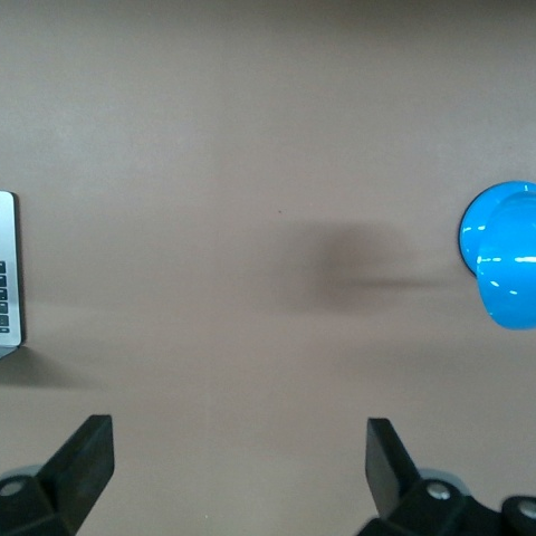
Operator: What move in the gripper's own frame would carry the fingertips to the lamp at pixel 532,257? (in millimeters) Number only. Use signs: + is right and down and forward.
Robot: +214, -49, +173
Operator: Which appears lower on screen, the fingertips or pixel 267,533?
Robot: pixel 267,533
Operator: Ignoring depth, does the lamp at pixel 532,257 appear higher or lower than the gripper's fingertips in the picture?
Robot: higher
